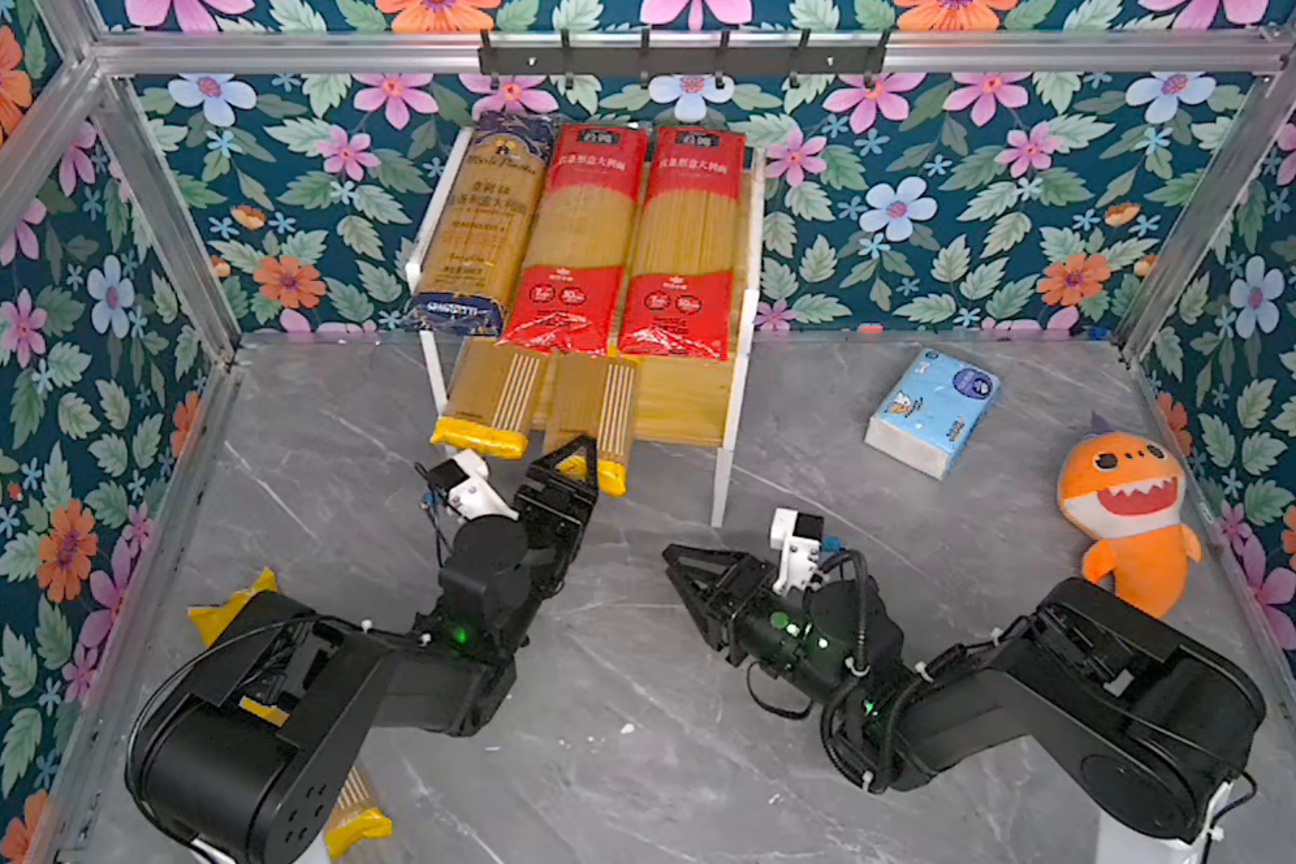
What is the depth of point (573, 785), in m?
0.88
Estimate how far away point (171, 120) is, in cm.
102.7
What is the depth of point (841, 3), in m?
0.93
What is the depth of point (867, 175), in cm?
108.5
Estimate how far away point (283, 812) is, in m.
0.48
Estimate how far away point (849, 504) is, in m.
1.07
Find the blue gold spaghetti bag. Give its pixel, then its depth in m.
(484, 233), 0.818 m
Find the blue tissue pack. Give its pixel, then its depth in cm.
(931, 417), 107.7 cm
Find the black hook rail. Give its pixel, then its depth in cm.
(567, 63), 93.4 cm
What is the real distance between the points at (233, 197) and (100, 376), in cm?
25.3
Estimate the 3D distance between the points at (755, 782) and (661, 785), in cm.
8.7
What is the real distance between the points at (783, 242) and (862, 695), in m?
0.60
